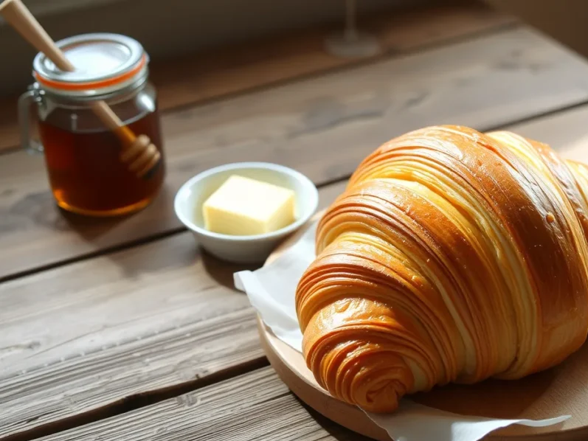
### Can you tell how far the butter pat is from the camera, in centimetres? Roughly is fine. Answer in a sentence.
I'd say 64 cm.

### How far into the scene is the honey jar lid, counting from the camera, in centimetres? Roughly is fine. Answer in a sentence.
The camera is 66 cm from the honey jar lid.

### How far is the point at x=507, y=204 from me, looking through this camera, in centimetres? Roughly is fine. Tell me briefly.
Depth: 54 cm.

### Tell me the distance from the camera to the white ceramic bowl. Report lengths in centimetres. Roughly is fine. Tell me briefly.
63 cm or so.

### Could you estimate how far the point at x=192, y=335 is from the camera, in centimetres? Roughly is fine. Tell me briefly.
Approximately 61 cm.

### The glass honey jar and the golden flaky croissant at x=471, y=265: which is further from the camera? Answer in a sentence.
I think the glass honey jar.

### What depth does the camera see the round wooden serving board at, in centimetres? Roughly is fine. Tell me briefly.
56 cm, roughly.

